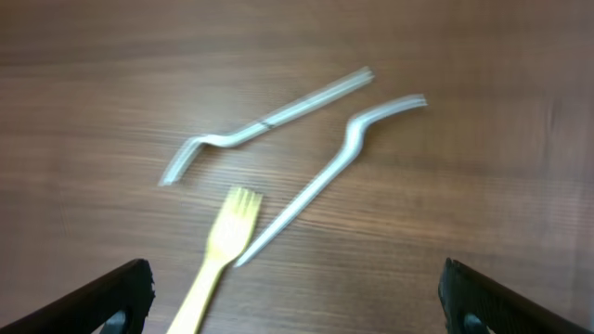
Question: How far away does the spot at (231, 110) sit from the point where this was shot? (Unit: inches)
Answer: The spot at (231, 110) sits about 9.1 in away.

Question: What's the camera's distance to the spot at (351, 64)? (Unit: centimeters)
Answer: Approximately 22.1 cm.

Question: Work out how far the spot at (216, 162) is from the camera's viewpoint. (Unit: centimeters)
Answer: Close to 22.9 cm.

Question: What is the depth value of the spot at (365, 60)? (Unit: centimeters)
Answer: Approximately 21.9 cm.

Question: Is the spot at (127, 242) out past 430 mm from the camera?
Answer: No.

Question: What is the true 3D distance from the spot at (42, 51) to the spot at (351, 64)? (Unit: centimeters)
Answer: Somewhere around 27.9 cm.

